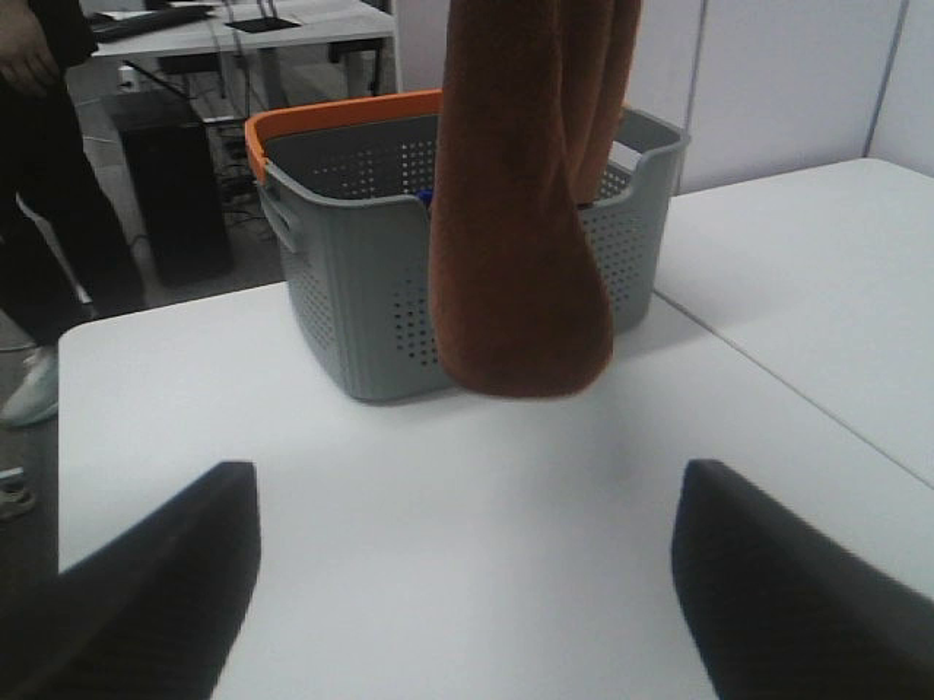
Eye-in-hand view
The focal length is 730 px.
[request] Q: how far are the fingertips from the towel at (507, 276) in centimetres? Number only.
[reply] 19.8
